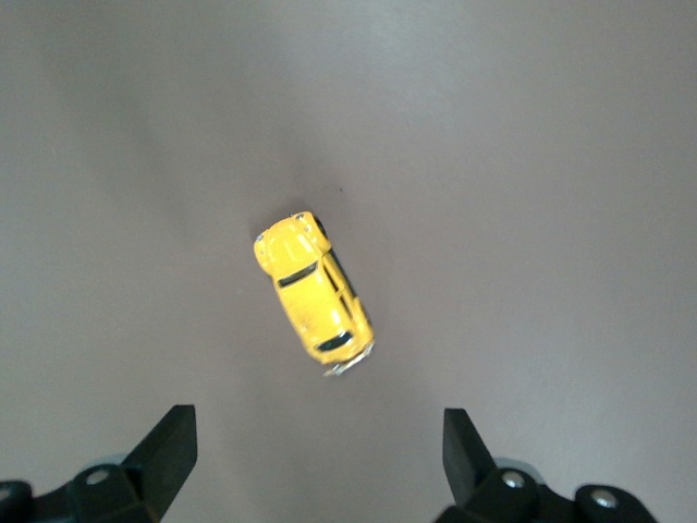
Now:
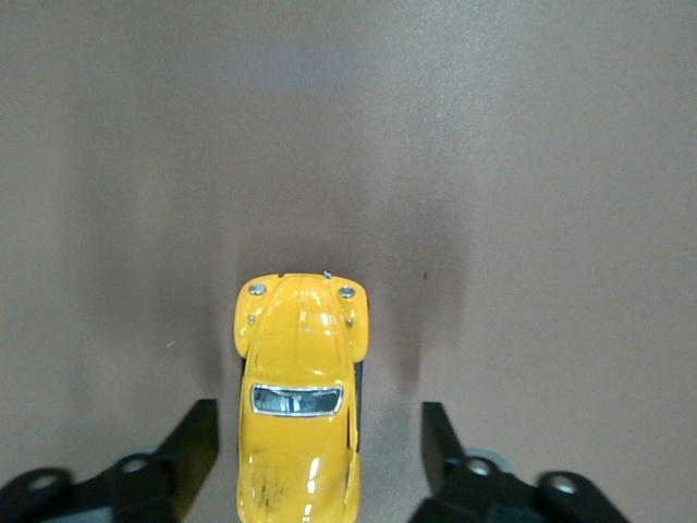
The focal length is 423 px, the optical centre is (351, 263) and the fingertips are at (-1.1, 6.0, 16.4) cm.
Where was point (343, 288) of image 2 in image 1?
[297, 216]
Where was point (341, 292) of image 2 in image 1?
[297, 218]
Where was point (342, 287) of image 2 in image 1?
[296, 216]
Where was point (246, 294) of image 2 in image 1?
[256, 243]
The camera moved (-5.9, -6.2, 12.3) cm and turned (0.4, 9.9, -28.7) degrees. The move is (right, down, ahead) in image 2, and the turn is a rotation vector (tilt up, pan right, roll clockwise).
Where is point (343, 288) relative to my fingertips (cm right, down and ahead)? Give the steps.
Match in image 1: (297, 216)
Lens distortion: small
Corrected for the turn = (297, 216) rotated by (-0.4, -9.9, 28.7) degrees = (253, 178)
Parallax in y = 178 - 288 = -110 px
Pixels from centre = 178 - 263 = -85 px
Depth = (focal length × move down - pixels from centre × move ahead) / parallax = (423 × (-6.2) - (-85) × 12.3) / (-110) = (-2622.6 - (-1045.5)) / (-110) = -1577.1 / (-110) = 14.3 cm
Right of the camera = (x - centre x) × depth / focal length = (343 - 351) × 14.3 / 423 = -0.3 cm
Down from the camera = (y - centre y) × depth / focal length = (288 - 263) × 14.3 / 423 = 0.8 cm
Offset = (right, down, depth) - fingertips = (-0.3, 0.8, 14.3) - (-1.1, 6.0, 16.4) = (0.8, -5.2, -2.1) cm
Between the fingers? no
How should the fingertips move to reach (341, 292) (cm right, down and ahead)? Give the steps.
Match in image 1: (297, 218)
Lens distortion: small
Corrected for the turn = (297, 218) rotated by (-0.4, -9.9, 28.7) degrees = (252, 180)
Parallax in y = 180 - 292 = -112 px
Pixels from centre = 180 - 263 = -83 px
Depth = (focal length × move down - pixels from centre × move ahead) / parallax = (423 × (-6.2) - (-83) × 12.3) / (-112) = (-2622.6 - (-1020.9)) / (-112) = -1601.7 / (-112) = 14.3 cm
Right of the camera = (x - centre x) × depth / focal length = (341 - 351) × 14.3 / 423 = -0.3 cm
Down from the camera = (y - centre y) × depth / focal length = (292 - 263) × 14.3 / 423 = 1.0 cm
Offset = (right, down, depth) - fingertips = (-0.3, 1.0, 14.3) - (-1.1, 6.0, 16.4) = (0.8, -5.0, -2.1) cm
Between the fingers? no
